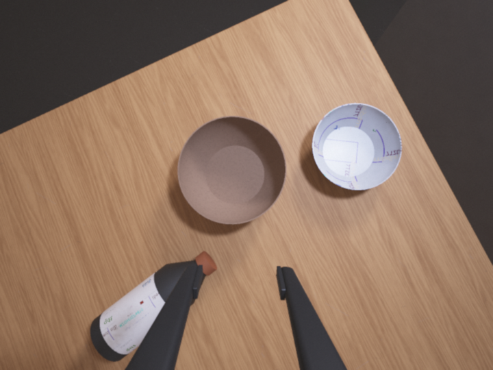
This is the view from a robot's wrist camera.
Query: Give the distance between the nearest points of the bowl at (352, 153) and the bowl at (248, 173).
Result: Roughly 4.2 centimeters.
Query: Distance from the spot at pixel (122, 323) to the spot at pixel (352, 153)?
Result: Roughly 37.5 centimeters.
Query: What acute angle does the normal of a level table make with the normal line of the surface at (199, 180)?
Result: Roughly 52°.
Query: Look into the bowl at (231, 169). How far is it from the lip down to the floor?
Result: Roughly 5.4 centimeters.
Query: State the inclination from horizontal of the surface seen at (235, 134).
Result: Roughly 56°.
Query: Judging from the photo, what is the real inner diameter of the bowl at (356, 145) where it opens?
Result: Roughly 11.4 centimeters.
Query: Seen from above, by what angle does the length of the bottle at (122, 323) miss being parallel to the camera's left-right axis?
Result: Roughly 37°.
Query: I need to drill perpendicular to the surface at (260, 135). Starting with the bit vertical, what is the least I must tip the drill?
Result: Roughly 67°.
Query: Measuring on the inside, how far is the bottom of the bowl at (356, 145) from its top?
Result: Roughly 3.5 centimeters.
